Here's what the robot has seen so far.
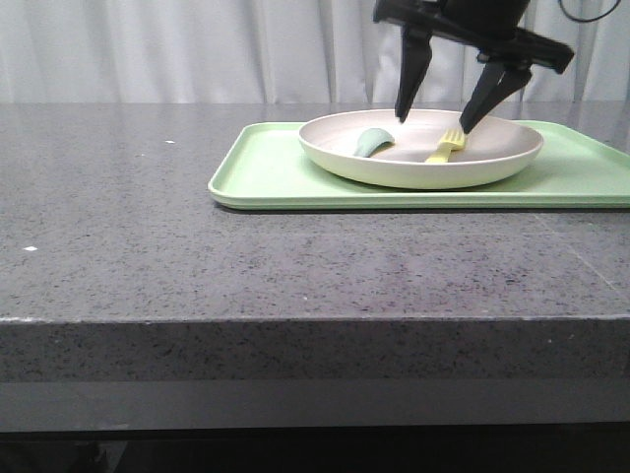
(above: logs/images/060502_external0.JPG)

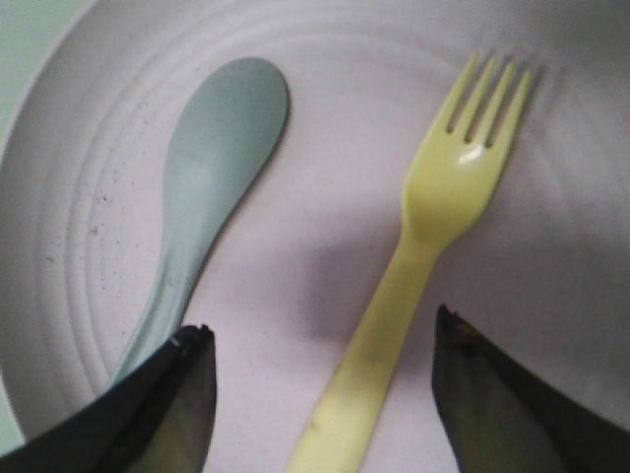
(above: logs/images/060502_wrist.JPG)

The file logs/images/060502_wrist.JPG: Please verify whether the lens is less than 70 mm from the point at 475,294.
no
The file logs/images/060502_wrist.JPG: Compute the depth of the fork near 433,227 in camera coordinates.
153 mm
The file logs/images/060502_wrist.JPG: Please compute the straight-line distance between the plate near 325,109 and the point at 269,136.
21 mm
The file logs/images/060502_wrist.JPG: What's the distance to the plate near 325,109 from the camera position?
164 mm
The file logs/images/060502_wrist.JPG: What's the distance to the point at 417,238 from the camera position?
154 mm
